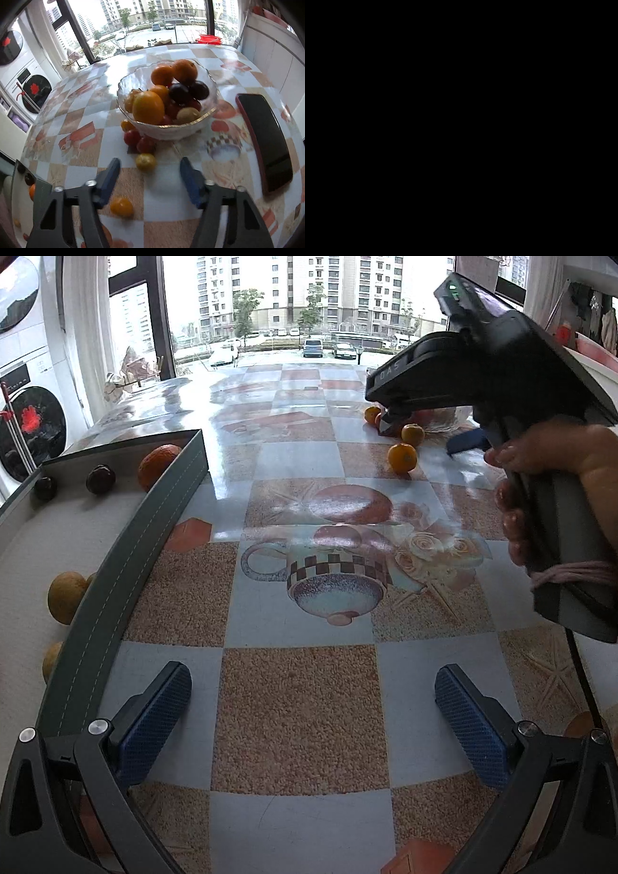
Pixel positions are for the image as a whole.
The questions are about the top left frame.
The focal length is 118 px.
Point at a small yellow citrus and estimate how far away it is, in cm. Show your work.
Pixel: (146, 161)
Endpoints: (136, 165), (156, 160)
Span in pixels = √((156 - 136)² + (165 - 160)²) = 21 px
Real span ≈ 2.1 cm
Depth = focal length × real span / span in pixels = 118 × 2.1 / 21 = 11.8 cm
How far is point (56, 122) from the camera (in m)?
0.229
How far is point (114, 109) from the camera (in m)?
0.195
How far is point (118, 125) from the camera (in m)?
0.173
